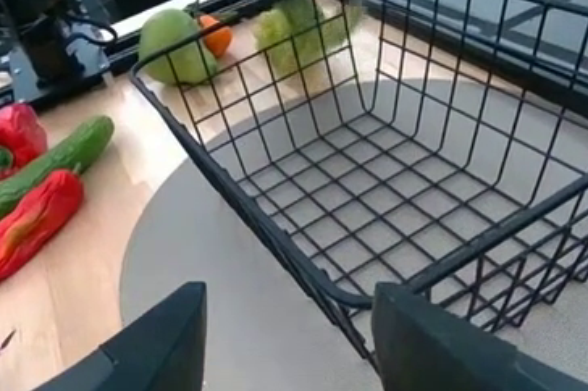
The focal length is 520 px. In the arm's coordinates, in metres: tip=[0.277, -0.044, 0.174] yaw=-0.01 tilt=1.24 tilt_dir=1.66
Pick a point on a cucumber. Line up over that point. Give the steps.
Cucumber: pixel (78, 149)
Where the gripper would land: below the picture
Error right in the picture ≈ -0.220 m
Error up in the picture ≈ 0.354 m
Picture right, in the arm's axes = (cos(yaw), sin(yaw)) = (cos(-0.01), sin(-0.01)) = (1.000, -0.010)
Picture up, in the arm's axes = (-sin(yaw), cos(yaw)) = (0.010, 1.000)
Move = error right * picture right + error up * picture up = -0.220 * (1.000, -0.010) + 0.354 * (0.010, 1.000) = (-0.216, 0.356) m
New position = tip + move = (0.277, -0.044) + (-0.216, 0.356) = (0.061, 0.312) m
Distance to move = sqrt((-0.216)^2 + 0.356^2) = 0.416 m
Lined up before the move (within 0.02 m)? 0.416 >= 0.02, so no
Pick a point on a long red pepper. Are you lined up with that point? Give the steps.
Long red pepper: pixel (46, 209)
Where the gripper would land: below the picture
Error right in the picture ≈ -0.230 m
Error up in the picture ≈ 0.273 m
Picture right, in the arm's axes = (cos(yaw), sin(yaw)) = (cos(-0.01), sin(-0.01)) = (1.000, -0.010)
Picture up, in the arm's axes = (-sin(yaw), cos(yaw)) = (0.010, 1.000)
Move = error right * picture right + error up * picture up = -0.230 * (1.000, -0.010) + 0.273 * (0.010, 1.000) = (-0.227, 0.275) m
New position = tip + move = (0.277, -0.044) + (-0.227, 0.275) = (0.050, 0.231) m
Distance to move = sqrt((-0.227)^2 + 0.275^2) = 0.357 m
Lined up (within 0.02 m)? 0.357 >= 0.02, so no
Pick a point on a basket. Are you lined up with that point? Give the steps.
Basket: pixel (451, 163)
Where the gripper would land: below the picture
Error right in the picture ≈ 0.097 m
Error up in the picture ≈ 0.253 m
Picture right, in the arm's axes = (cos(yaw), sin(yaw)) = (cos(-0.01), sin(-0.01)) = (1.000, -0.010)
Picture up, in the arm's axes = (-sin(yaw), cos(yaw)) = (0.010, 1.000)
Move = error right * picture right + error up * picture up = 0.097 * (1.000, -0.010) + 0.253 * (0.010, 1.000) = (0.100, 0.252) m
New position = tip + move = (0.277, -0.044) + (0.100, 0.252) = (0.377, 0.208) m
Distance to move = sqrt(0.100^2 + 0.252^2) = 0.271 m
Lined up (within 0.02 m)? 0.271 >= 0.02, so no
